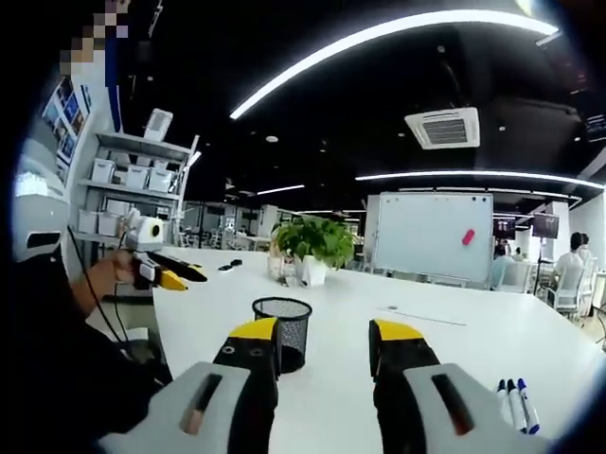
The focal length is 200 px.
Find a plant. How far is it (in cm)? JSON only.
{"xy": [323, 238], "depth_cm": 79.5}
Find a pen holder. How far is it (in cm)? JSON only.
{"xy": [294, 319], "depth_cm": 23.8}
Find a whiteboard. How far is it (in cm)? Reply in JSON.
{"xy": [423, 226], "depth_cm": 129.6}
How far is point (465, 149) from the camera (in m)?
2.451
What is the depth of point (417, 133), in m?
2.243
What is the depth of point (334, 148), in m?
3.509
